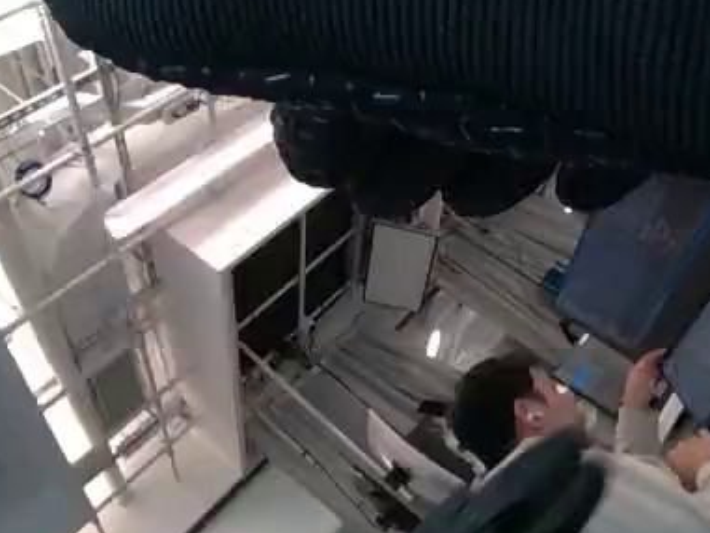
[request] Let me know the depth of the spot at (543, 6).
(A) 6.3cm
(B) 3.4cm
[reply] A
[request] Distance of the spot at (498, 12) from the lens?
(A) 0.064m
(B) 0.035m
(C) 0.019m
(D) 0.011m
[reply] A
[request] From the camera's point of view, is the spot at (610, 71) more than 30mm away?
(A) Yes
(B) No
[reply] A
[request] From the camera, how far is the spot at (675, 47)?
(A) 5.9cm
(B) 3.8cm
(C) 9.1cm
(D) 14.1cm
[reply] A
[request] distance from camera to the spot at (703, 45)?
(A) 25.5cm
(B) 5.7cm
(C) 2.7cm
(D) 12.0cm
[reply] B
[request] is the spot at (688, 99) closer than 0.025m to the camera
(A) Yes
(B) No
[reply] B
